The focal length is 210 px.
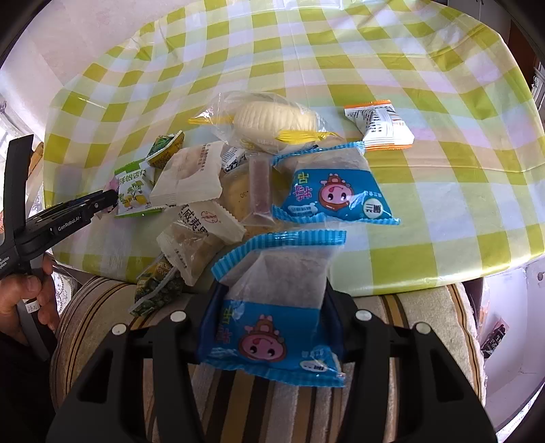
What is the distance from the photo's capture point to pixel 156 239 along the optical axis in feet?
0.554

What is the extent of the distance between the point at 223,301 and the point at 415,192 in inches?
6.69

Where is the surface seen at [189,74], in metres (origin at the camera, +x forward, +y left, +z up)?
(0.332, 0.171, 0.314)

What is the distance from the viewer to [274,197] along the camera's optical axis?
145mm

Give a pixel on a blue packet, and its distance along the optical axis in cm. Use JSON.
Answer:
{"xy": [272, 323], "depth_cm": 8.0}

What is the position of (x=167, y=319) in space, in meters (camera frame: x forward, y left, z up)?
(0.071, 0.042, -0.038)

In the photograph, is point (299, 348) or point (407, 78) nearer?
point (299, 348)

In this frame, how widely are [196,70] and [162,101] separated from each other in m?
0.105

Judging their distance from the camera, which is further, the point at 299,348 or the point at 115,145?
the point at 115,145

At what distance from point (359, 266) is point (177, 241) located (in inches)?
5.69

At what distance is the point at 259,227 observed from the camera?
0.138 m

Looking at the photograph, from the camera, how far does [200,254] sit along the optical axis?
147mm

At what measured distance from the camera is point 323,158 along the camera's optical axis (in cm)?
13.9

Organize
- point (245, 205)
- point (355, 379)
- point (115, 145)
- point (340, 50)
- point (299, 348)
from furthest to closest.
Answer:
point (115, 145)
point (340, 50)
point (245, 205)
point (299, 348)
point (355, 379)

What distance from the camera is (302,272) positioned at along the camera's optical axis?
9.1 cm

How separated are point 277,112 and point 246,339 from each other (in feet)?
0.453

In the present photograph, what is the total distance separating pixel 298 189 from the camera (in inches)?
4.89

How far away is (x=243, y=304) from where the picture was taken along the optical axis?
8.7 centimetres
